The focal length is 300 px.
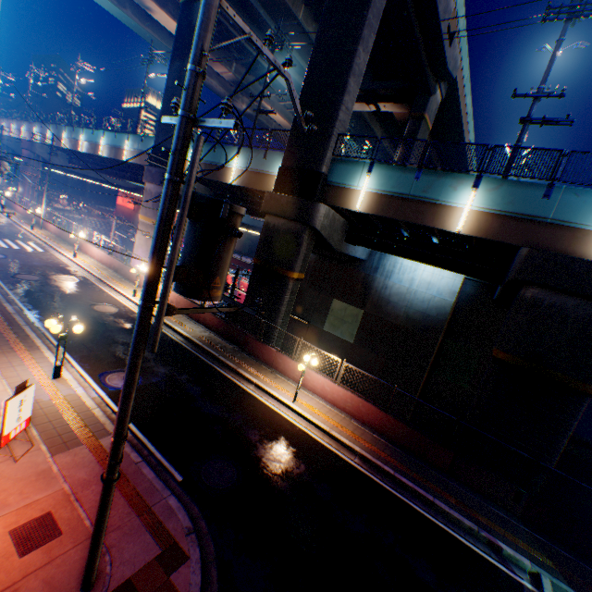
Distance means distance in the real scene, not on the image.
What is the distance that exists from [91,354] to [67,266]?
14813mm

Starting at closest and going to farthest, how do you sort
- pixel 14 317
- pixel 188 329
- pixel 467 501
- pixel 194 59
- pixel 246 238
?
pixel 194 59, pixel 467 501, pixel 14 317, pixel 188 329, pixel 246 238

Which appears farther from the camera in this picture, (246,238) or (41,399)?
(246,238)

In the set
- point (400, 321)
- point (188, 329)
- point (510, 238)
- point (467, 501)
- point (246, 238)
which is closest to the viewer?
point (467, 501)

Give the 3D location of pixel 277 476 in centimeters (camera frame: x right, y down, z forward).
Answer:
(-59, 567, 927)

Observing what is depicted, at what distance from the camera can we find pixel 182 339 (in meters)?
16.8

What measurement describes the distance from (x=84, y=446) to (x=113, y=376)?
400 cm

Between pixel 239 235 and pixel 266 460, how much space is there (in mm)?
8284

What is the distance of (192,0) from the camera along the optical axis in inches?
872

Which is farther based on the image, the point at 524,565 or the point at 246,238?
the point at 246,238

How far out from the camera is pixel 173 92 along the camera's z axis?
23469mm

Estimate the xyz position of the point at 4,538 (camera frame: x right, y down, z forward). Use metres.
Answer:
(-5.56, 4.62, 5.64)

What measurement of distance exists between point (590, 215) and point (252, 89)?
3905 centimetres

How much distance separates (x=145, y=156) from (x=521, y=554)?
33.8 meters

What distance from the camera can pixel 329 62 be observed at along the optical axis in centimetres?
1609

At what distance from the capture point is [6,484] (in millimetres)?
6570

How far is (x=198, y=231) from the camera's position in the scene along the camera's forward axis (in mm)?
4523

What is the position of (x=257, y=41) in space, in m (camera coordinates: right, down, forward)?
(-0.58, -3.85, 4.47)

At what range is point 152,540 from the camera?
6.34 meters

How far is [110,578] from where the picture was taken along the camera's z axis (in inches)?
218

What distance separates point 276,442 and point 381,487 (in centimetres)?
391

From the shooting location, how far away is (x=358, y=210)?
15.9m

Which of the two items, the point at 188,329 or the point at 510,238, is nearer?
the point at 510,238
